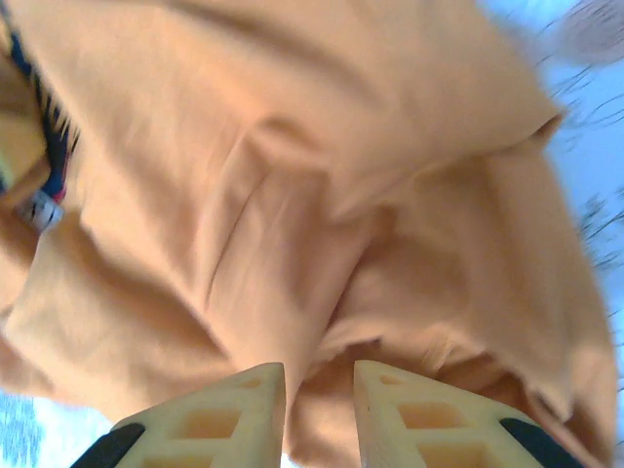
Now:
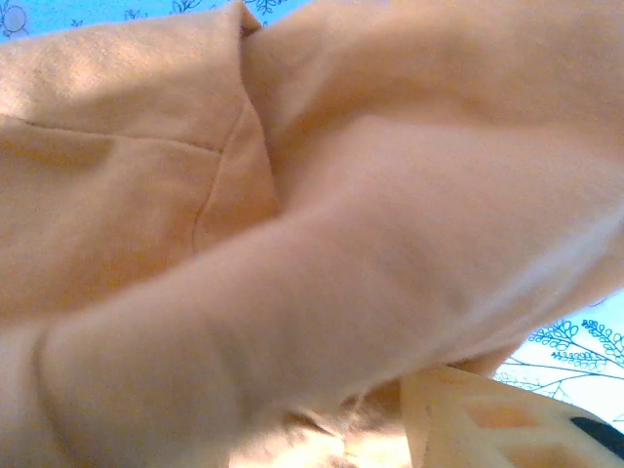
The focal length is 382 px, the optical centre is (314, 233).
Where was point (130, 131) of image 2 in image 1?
out of view
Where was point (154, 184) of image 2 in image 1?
out of view
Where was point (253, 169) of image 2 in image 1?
out of view
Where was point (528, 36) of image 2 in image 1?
out of view
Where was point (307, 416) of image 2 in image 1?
out of view
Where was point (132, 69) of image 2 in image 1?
out of view
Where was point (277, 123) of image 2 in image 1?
out of view
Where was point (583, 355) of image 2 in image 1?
out of view
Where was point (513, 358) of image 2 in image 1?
out of view
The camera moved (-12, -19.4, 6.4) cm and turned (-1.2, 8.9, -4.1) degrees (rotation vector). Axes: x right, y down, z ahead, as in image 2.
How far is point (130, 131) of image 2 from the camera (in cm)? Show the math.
Same point in image 1: out of view, so can't triangulate
Depth by eye: about 11.5 cm
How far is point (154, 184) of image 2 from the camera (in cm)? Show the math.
Same point in image 1: out of view, so can't triangulate
Depth by eye: about 11.1 cm
